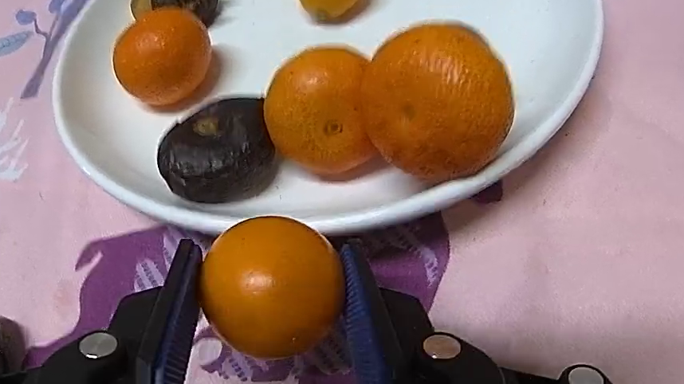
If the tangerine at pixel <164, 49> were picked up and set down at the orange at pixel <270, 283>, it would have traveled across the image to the right.
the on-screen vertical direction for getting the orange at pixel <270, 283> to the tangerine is up
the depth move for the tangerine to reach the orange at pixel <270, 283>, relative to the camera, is closer
